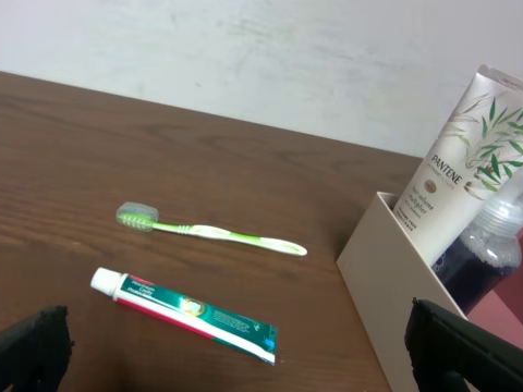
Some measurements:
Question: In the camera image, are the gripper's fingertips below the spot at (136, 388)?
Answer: No

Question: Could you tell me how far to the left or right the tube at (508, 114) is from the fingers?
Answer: Right by 0.174 metres

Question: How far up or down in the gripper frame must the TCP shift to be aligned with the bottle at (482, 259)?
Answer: Down by 0.081 metres

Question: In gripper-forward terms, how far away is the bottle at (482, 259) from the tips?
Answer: 0.139 metres

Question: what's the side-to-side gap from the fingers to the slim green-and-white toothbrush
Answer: Left by 0.089 metres

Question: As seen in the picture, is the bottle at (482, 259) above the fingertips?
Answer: Yes

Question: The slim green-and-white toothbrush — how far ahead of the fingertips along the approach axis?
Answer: 0.220 metres

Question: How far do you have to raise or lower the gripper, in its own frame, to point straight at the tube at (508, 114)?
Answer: Up by 0.022 metres

